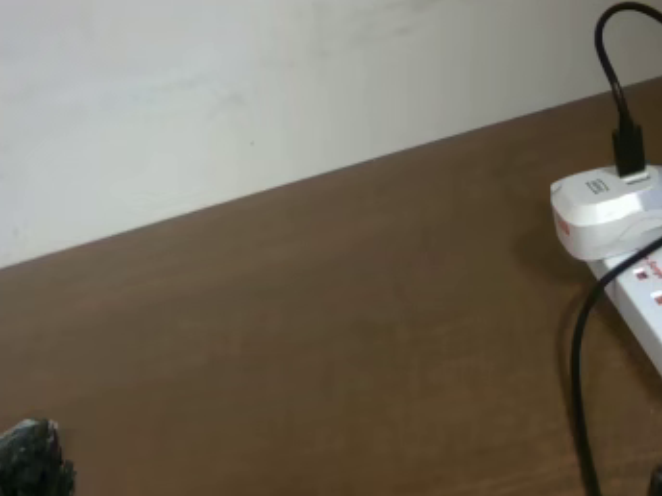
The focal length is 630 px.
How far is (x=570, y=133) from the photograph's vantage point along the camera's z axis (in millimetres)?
543

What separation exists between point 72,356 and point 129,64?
266 millimetres

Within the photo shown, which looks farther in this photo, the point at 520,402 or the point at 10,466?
the point at 520,402

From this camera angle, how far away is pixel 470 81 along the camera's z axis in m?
0.589

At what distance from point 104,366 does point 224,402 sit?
12.4 centimetres

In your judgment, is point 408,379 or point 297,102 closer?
point 408,379

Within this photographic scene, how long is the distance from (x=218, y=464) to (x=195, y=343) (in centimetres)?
12.1

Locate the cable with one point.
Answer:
(578, 366)

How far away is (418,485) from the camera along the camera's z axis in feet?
0.958

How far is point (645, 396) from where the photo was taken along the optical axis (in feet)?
0.957

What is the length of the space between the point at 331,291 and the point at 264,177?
0.725 ft

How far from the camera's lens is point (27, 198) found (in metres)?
0.641

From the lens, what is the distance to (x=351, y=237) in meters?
0.509

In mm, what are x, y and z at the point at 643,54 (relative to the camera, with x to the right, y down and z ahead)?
(302, -186, 577)

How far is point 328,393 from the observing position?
14.32 inches

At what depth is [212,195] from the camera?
0.643m

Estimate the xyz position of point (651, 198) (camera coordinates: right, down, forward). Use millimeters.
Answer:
(177, -27, 333)

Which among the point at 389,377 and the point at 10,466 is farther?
the point at 389,377
